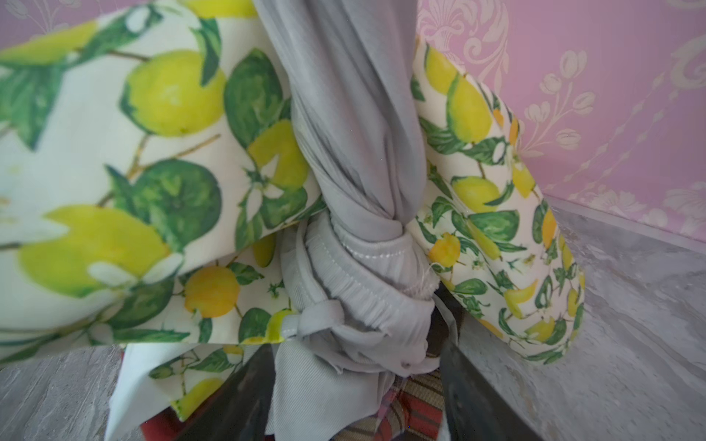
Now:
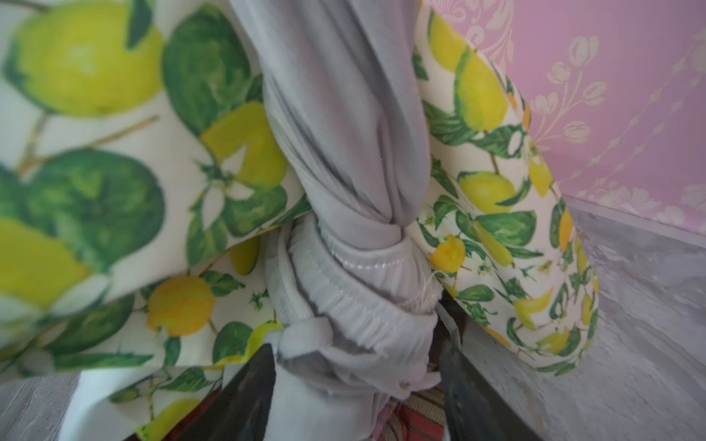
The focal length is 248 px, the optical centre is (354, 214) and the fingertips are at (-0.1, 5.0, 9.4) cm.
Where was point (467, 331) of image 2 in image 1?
[464, 325]
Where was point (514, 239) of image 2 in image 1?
[501, 234]
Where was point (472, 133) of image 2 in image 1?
[461, 144]
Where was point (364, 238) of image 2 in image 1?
[371, 231]
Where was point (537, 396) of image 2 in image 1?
[528, 383]
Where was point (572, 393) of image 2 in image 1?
[560, 379]
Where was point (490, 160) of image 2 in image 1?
[477, 166]
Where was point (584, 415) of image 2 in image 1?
[570, 400]
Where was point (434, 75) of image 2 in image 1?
[429, 97]
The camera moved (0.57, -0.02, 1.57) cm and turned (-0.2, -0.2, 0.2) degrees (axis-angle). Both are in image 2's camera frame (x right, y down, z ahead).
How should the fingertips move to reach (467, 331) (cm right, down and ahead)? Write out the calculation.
Same point in image 1: (464, 325)
Lens distortion: small
Without the rotation = (464, 325) rotated by (0.2, 0.2, -0.2) degrees = (465, 324)
Parallax in y = 324 - 331 = -7 px, too small to triangulate
Estimated depth ~ 22.0 cm
Right of the camera ~ 10.0 cm
Down from the camera ~ 9.7 cm
Offset = (right, down, depth) - fingertips = (10.0, 9.7, 22.0) - (-0.1, 5.0, 9.4) = (10.1, 4.7, 12.6) cm
Between the fingers? no
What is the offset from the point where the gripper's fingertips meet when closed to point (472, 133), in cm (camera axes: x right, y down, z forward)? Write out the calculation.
Same point in image 1: (461, 144)
Lens distortion: small, but non-square pixels can throw off triangulation
Estimated depth ~ 8.6 cm
Right of the camera ~ 4.1 cm
Down from the camera ~ -2.6 cm
Offset = (right, down, depth) - fingertips = (4.1, -2.6, 8.6) - (-0.1, 5.0, 9.4) = (4.2, -7.6, -0.8) cm
Between the fingers? no
